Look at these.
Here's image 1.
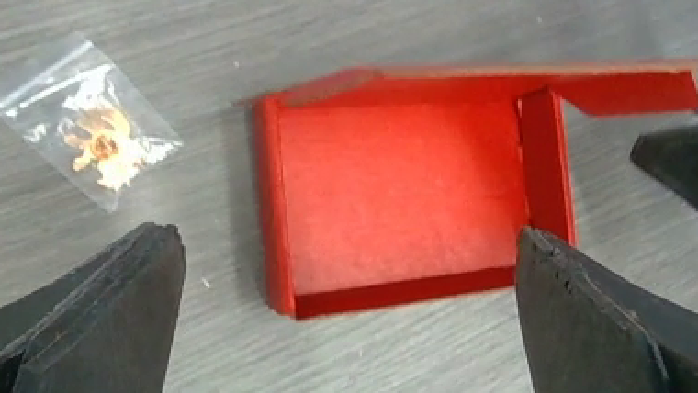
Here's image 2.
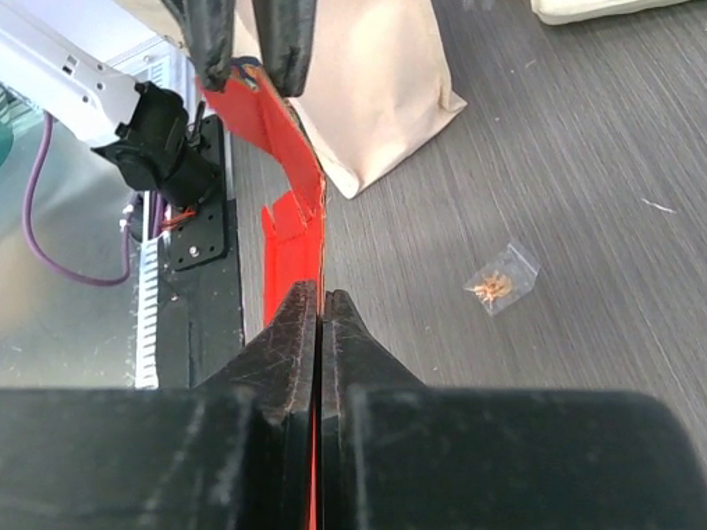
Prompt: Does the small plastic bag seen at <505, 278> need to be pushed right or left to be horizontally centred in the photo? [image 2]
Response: left

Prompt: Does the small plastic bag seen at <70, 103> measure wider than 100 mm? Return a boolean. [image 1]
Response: false

